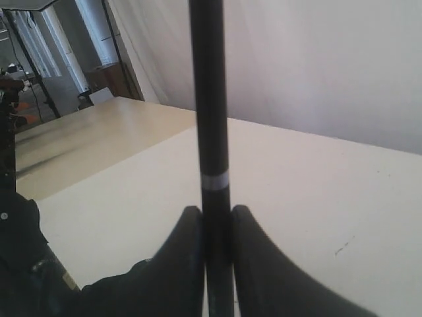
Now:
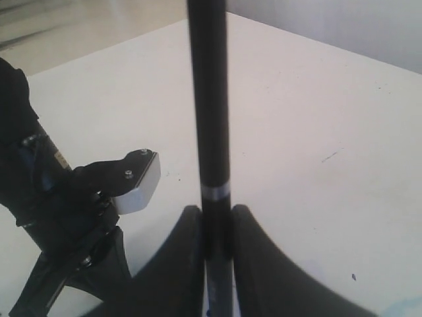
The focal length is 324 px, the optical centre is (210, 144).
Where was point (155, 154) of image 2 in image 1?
hidden
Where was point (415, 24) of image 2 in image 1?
[399, 109]
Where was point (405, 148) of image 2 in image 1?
[417, 230]
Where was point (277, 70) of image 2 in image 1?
[278, 165]
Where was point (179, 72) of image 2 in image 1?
[186, 177]
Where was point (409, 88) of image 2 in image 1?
[408, 168]
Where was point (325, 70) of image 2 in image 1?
[323, 160]
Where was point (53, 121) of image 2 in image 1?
[67, 240]
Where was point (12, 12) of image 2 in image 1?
[35, 140]
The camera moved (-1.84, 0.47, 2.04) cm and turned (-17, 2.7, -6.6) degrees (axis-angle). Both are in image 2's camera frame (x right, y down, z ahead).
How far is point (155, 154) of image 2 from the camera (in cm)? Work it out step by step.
Match in image 1: hidden, so can't triangulate
Estimated depth ~ 30.9 cm
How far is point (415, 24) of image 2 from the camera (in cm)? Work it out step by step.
Match in image 1: (399, 109)
Lens distortion: small
With the camera's turn undone = (399, 109) rotated by (17, -2.7, 6.6) degrees = (400, 31)
Parallax in x = 400 - 415 = -15 px
Pixels from centre = 400 - 210 = 190 px
Depth = (focal length * move right - pixels from centre * move ahead) / parallax = (324 * (-1.84) - 190 * 2.04) / (-15) = (-596.16 - 387.6) / (-15) = -983.76 / (-15) = 65.6 cm
